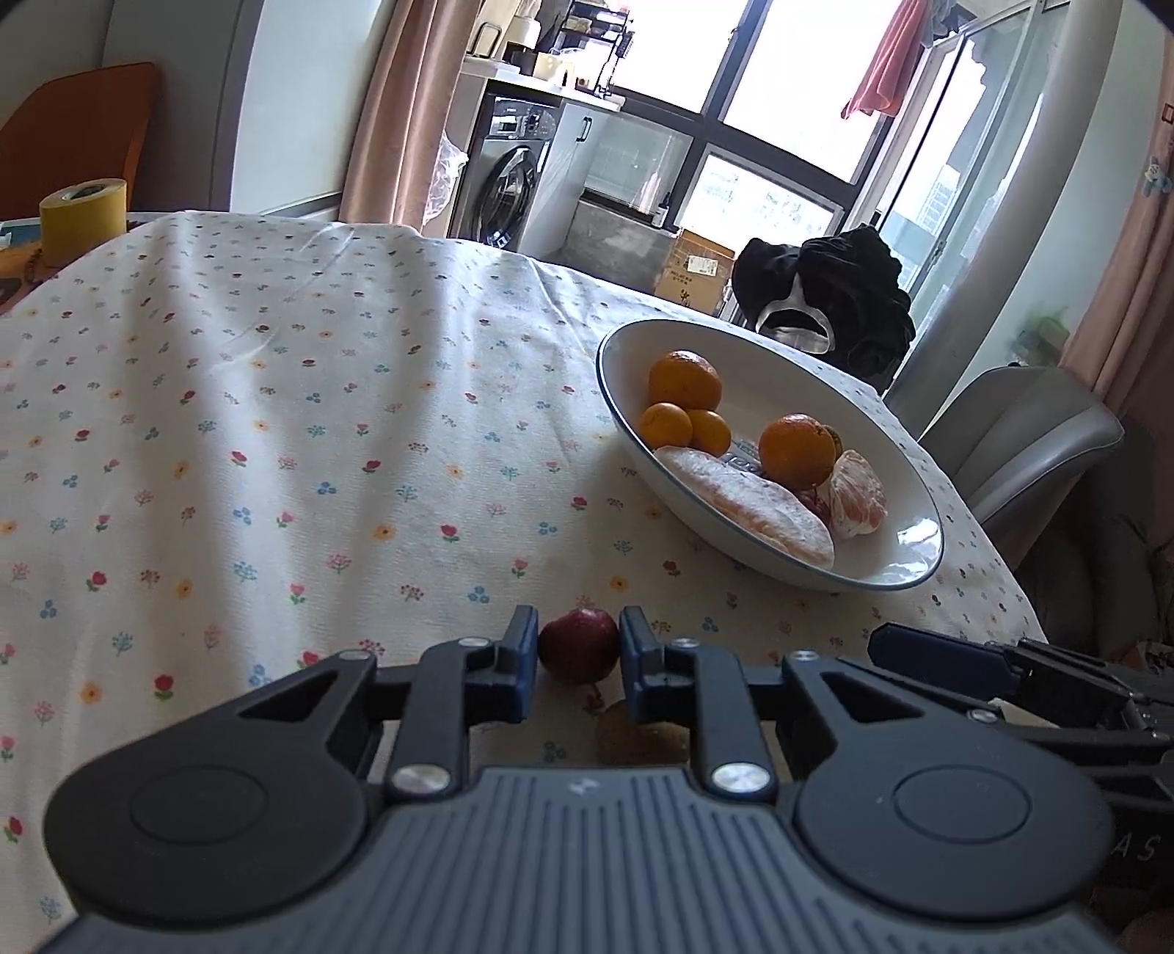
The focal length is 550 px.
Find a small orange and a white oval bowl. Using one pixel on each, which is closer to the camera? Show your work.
Small orange: at (682, 379), depth ≈ 27.4 cm
White oval bowl: at (764, 382), depth ≈ 33.6 cm
Compare the depths: 27.4 < 33.6
Answer: small orange
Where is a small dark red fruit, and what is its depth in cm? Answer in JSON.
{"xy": [577, 643], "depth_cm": 13.3}
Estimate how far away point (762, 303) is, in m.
1.13
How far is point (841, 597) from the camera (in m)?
0.24
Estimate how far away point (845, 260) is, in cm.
103.3
